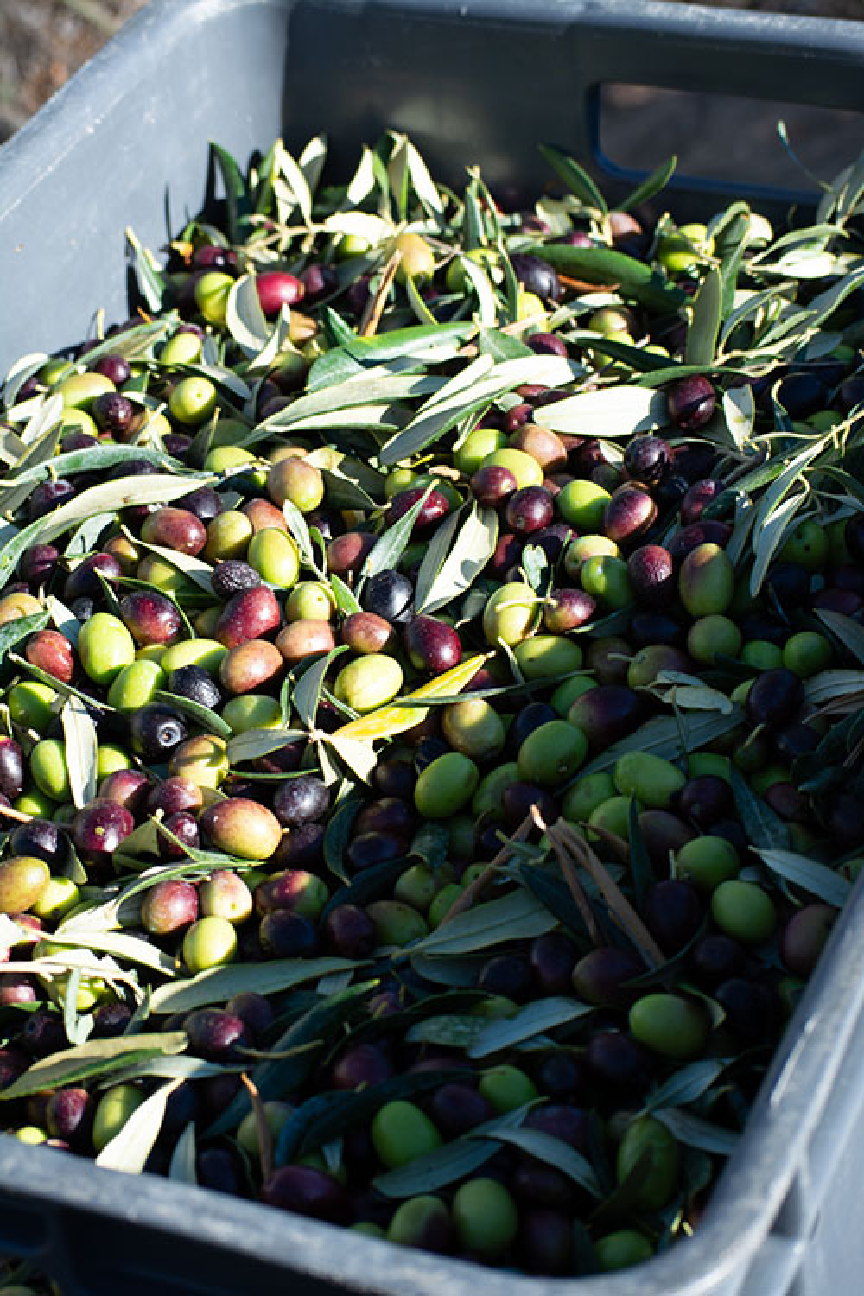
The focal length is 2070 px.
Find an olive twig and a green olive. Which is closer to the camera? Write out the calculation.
Olive twig: at (610, 892), depth ≈ 53.9 cm
Green olive: at (484, 1217), depth ≈ 48.6 cm
Comparison: 48.6 < 53.9
Closer to the camera: green olive
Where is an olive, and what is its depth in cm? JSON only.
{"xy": [306, 1193], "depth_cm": 49.2}
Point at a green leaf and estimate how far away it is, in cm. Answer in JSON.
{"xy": [244, 980], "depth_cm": 55.9}
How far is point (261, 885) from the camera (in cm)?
58.6
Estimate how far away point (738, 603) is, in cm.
62.1
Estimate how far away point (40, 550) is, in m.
0.67
